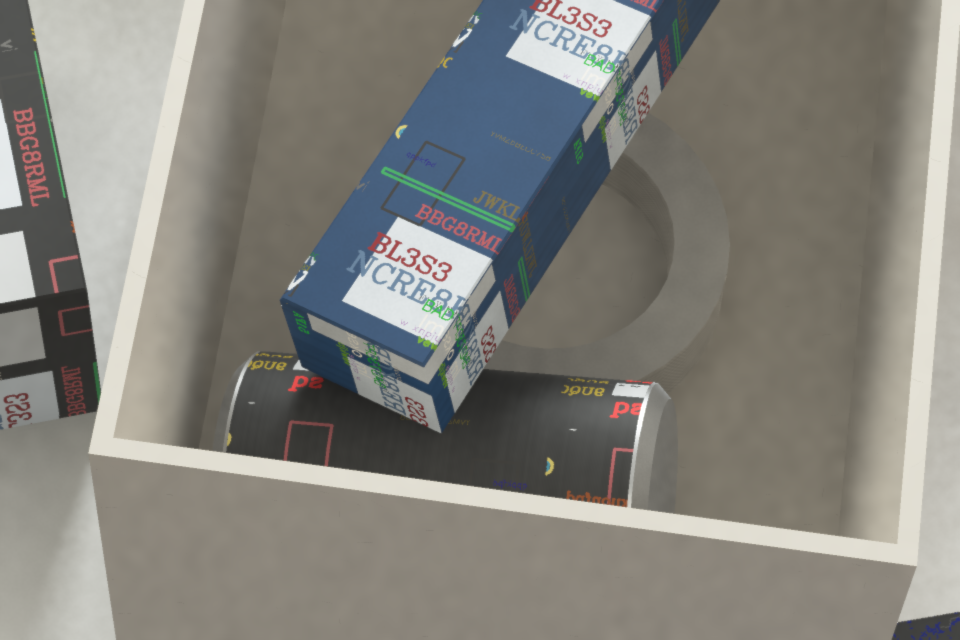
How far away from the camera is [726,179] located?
105.9 cm

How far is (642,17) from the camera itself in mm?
942

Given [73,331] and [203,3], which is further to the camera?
[73,331]

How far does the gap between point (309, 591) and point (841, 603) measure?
0.137 metres

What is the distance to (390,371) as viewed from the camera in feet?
2.989

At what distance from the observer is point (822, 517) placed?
100.4cm

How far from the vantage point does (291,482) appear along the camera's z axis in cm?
81.9

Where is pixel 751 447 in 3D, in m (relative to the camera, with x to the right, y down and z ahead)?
(0.081, 0.038, 1.014)

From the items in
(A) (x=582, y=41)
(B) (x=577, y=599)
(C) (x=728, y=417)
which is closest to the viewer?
(B) (x=577, y=599)

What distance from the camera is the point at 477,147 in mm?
927

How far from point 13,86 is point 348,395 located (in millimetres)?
139

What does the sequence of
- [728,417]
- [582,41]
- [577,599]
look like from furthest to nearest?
1. [728,417]
2. [582,41]
3. [577,599]

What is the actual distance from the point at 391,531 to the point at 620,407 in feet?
0.377

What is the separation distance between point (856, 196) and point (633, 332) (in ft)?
0.323

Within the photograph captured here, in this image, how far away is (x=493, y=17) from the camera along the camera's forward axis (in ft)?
3.109

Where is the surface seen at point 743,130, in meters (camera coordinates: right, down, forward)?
(0.082, -0.059, 1.068)

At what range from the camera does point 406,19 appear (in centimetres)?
108.4

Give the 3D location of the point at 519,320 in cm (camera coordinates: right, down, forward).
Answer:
(1.2, 0.0, 103.3)

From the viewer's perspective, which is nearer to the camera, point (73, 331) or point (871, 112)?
point (73, 331)

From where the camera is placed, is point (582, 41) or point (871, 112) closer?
point (582, 41)

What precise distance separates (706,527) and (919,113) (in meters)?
0.158

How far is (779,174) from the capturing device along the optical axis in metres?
1.061

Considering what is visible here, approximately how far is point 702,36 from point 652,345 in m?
0.129
